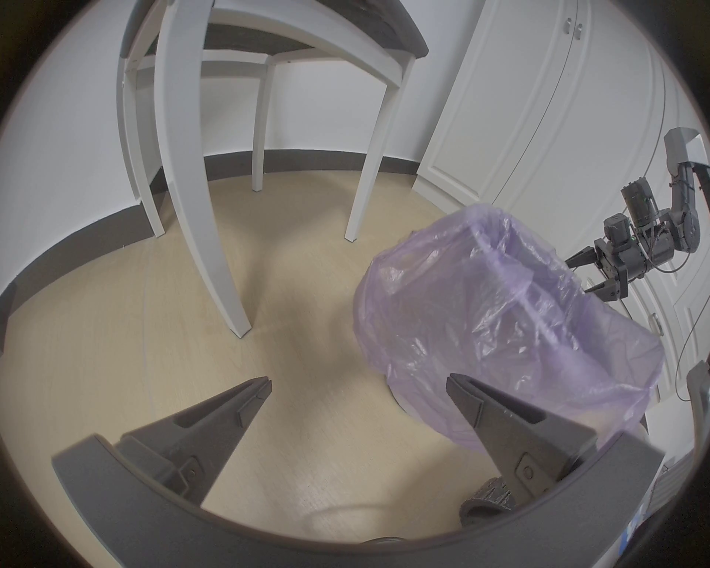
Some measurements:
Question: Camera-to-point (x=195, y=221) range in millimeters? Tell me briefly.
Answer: It's roughly 118 millimetres from the lens.

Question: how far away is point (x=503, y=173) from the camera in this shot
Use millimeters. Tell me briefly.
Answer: The depth is 550 millimetres.

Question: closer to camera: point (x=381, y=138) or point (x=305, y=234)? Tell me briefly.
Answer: Point (x=381, y=138) is closer.

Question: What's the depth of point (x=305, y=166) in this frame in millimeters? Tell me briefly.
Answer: About 725 millimetres.

